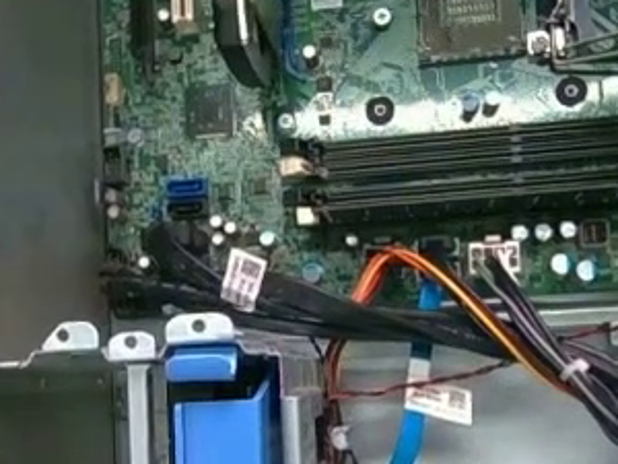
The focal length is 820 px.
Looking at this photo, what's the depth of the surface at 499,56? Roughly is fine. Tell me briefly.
The surface at 499,56 sits about 35 centimeters away.
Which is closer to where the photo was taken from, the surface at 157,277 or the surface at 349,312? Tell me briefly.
the surface at 349,312
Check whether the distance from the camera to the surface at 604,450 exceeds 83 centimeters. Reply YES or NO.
NO
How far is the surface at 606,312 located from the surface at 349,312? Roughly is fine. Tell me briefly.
I'd say 12 centimeters.
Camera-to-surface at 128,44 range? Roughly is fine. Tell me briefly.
37 centimeters from the camera.
